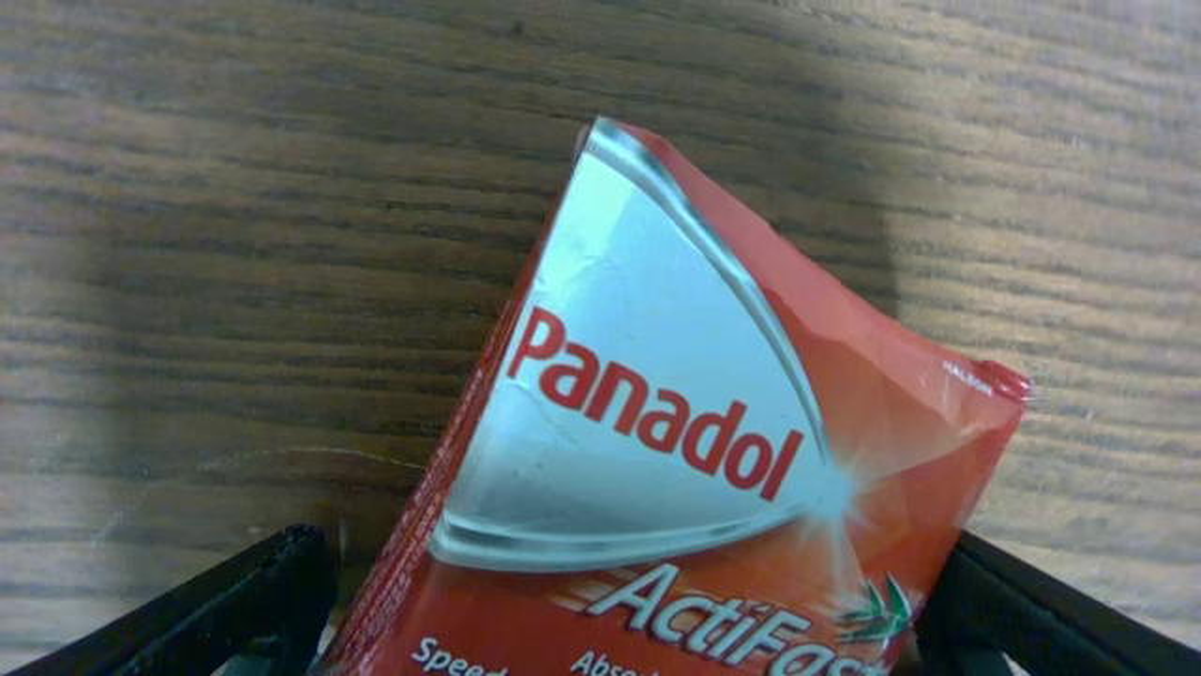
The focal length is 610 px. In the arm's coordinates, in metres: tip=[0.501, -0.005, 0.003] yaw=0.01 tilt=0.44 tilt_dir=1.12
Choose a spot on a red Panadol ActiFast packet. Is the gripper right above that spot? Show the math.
Red Panadol ActiFast packet: pixel (719, 451)
Spot straight below the gripper: (598, 554)
Gap right in the picture ≈ 0.009 m
Gap up in the picture ≈ 0.022 m
Picture right, in the arm's axes = (cos(yaw), sin(yaw)) = (cos(0.01), sin(0.01)) = (1.000, 0.010)
Picture up, in the arm's axes = (-sin(yaw), cos(yaw)) = (-0.010, 1.000)
Move = gap right × picture right + gap up × picture up = 0.009 × (1.000, 0.010) + 0.022 × (-0.010, 1.000) = (0.009, 0.022) m
Goal = tip + move = (0.501, -0.005) + (0.009, 0.022) = (0.510, 0.017) m
Distance to move = √(0.009² + 0.022²) = 0.024 m
Lined up (within 0.02 m)? 0.024 ≥ 0.02, so no
